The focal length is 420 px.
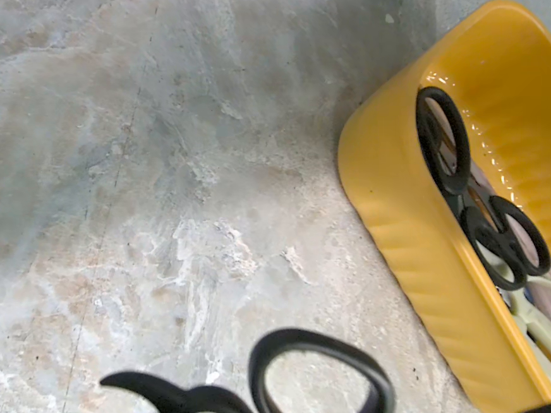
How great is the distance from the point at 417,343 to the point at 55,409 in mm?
228

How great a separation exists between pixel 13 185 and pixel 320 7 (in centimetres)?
23.2

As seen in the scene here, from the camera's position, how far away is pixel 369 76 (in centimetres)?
32.5

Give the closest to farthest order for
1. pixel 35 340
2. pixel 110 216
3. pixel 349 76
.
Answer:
1. pixel 35 340
2. pixel 110 216
3. pixel 349 76

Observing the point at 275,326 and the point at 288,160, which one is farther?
the point at 288,160

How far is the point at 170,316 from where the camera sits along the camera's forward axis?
0.693 ft

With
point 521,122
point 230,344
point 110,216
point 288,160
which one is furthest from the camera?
point 521,122

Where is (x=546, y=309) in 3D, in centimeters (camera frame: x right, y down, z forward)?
(16.5, 6.1, 32.4)

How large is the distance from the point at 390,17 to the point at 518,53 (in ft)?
0.28

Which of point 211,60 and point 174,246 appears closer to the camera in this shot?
point 174,246

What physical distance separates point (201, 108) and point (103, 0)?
0.252 feet

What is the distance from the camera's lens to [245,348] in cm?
23.4

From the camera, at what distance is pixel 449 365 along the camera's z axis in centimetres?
31.5

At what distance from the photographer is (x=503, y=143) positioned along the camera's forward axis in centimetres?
37.4

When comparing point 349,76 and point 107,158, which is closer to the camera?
point 107,158

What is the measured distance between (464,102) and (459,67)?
29 mm

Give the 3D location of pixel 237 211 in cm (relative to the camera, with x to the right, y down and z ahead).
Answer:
(-2.4, 0.3, 24.4)

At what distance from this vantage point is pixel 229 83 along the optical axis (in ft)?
0.83

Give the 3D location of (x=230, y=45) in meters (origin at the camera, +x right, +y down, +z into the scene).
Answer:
(-0.029, -0.092, 0.259)

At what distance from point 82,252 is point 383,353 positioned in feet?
0.64

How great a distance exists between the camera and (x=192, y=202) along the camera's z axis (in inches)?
8.97

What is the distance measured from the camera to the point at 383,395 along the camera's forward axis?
107mm

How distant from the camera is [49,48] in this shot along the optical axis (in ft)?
0.63
